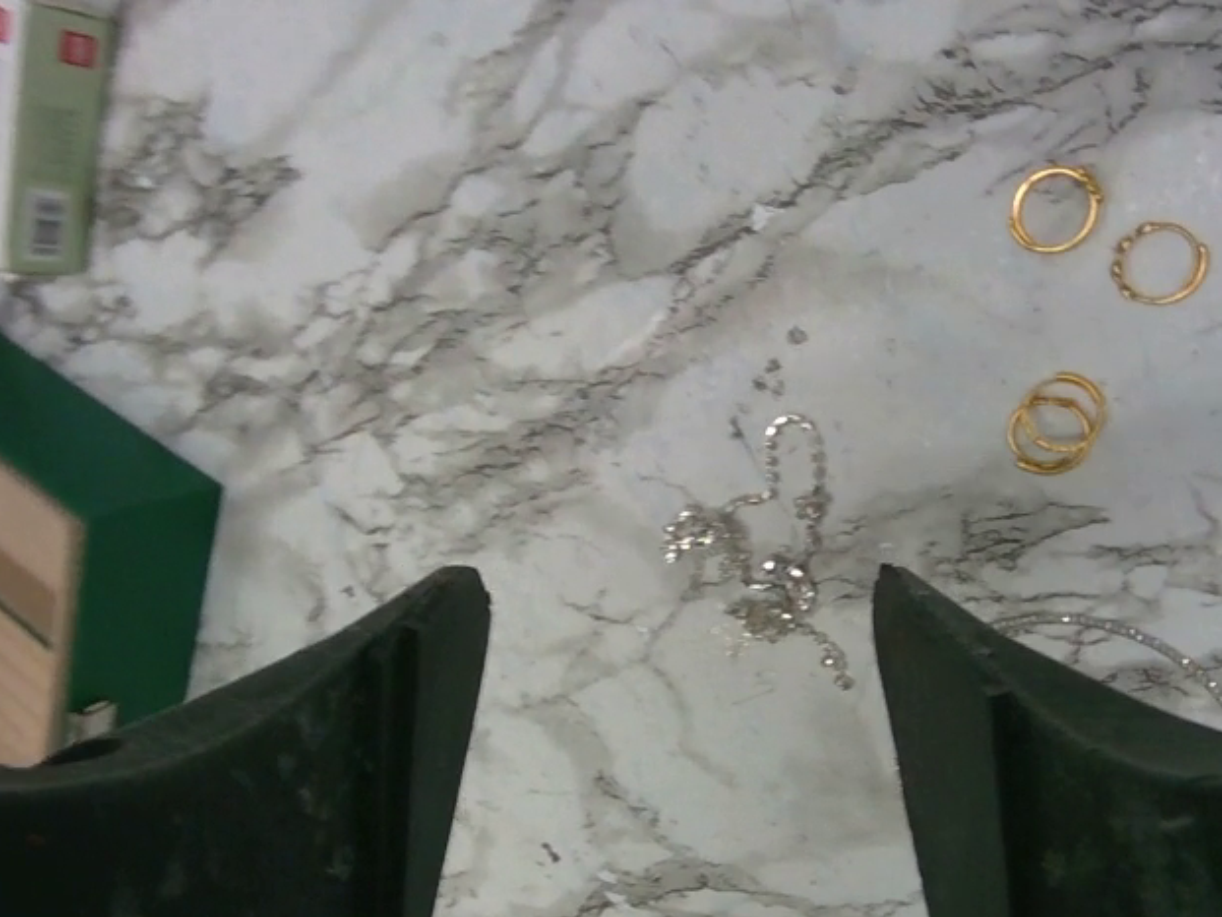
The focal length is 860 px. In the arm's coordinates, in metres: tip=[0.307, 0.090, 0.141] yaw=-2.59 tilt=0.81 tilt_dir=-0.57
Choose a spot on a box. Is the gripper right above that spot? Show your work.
Box: pixel (22, 54)
Where the gripper would land: (863, 479)
Offset right in the picture: about -0.320 m
Offset up in the picture: about 0.155 m
Picture right, in the arm's axes = (cos(yaw), sin(yaw)) = (cos(-2.59), sin(-2.59)) = (-0.852, -0.524)
Picture up, in the arm's axes = (-sin(yaw), cos(yaw)) = (0.524, -0.852)
Move = offset right * picture right + offset up * picture up = -0.320 * (-0.852, -0.524) + 0.155 * (0.524, -0.852) = (0.354, 0.036) m
Goal = tip + move = (0.307, 0.090) + (0.354, 0.036) = (0.661, 0.126) m
Distance to move = sqrt(0.354^2 + 0.036^2) = 0.356 m
Lined up (within 0.02 m)? 0.356 >= 0.02, so no
